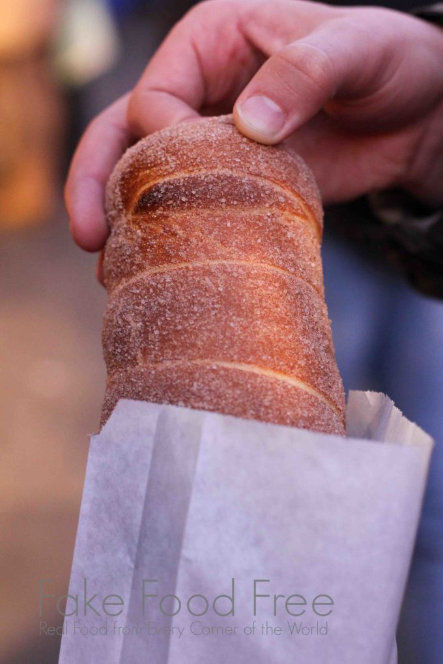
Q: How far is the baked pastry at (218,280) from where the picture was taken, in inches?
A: 11.3 in.
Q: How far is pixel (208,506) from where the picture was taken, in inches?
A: 10.0 in.
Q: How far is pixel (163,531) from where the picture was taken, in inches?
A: 10.3 in.
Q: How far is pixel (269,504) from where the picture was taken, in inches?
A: 9.9 in.
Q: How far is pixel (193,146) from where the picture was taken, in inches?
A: 12.0 in.
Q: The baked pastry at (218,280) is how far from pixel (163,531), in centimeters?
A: 7.7 cm.
